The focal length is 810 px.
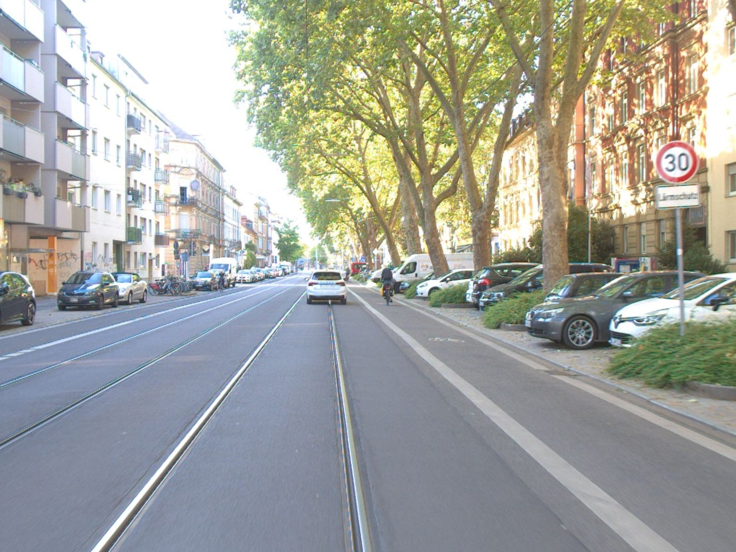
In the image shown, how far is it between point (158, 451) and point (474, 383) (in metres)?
5.35

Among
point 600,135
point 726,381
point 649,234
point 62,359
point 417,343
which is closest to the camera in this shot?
point 726,381

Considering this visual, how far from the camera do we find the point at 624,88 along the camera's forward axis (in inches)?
1804

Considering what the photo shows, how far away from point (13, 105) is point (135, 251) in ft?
87.0

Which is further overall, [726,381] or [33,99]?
[33,99]

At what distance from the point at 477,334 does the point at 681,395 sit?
946 centimetres

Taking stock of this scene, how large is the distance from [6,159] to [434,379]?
105 ft

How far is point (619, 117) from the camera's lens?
4664cm

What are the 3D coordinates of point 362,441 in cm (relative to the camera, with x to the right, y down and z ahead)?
(-5, 137, 705)

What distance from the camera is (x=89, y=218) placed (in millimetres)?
45648

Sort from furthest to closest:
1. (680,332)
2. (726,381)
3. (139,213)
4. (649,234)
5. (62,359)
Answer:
1. (139,213)
2. (649,234)
3. (62,359)
4. (680,332)
5. (726,381)

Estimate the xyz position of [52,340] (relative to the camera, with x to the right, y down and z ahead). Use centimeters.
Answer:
(-694, 135, 1755)

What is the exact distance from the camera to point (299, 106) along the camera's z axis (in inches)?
1699

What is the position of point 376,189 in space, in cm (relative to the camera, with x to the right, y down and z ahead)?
(73, -712, 6998)

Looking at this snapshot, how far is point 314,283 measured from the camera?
3366cm

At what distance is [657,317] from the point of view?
12863mm

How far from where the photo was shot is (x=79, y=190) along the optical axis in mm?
48571

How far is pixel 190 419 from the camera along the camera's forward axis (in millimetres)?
8038

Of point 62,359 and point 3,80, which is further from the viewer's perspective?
point 3,80

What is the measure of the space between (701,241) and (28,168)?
100 ft

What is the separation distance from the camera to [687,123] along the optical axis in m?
38.6

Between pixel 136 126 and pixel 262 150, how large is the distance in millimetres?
9663

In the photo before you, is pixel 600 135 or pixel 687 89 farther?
pixel 600 135
